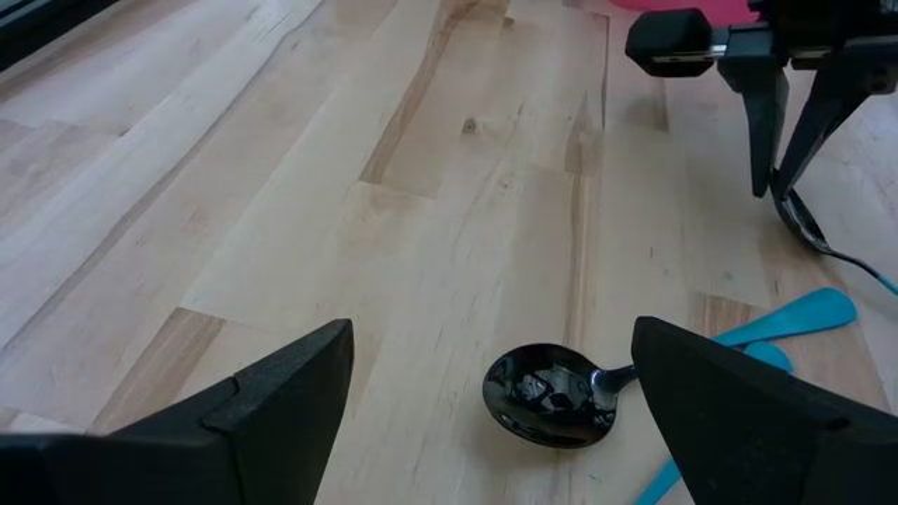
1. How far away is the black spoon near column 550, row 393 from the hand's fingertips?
Approximately 6.0 centimeters.
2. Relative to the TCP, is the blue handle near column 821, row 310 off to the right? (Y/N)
Y
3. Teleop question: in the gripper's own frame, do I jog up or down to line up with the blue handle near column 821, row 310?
Go down.
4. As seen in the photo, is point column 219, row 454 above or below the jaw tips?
In the photo, point column 219, row 454 is below the jaw tips.
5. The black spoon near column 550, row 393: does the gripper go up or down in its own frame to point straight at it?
You'd move down.
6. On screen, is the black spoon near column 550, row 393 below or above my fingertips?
The black spoon near column 550, row 393 appears below the fingertips in the picture.
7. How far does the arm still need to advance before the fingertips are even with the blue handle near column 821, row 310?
Looks like 10.1 centimeters.
